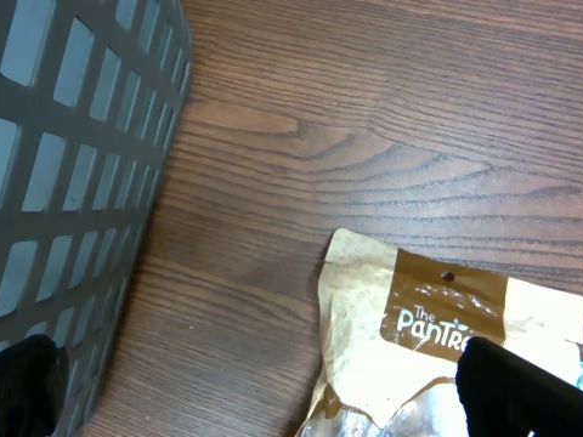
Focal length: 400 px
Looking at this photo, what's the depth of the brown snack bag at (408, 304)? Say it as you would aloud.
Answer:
twenty-four centimetres
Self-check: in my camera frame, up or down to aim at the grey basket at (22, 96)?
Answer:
up
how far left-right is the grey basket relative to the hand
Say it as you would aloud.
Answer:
six centimetres to the left
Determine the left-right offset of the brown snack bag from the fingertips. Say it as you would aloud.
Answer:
ten centimetres to the right
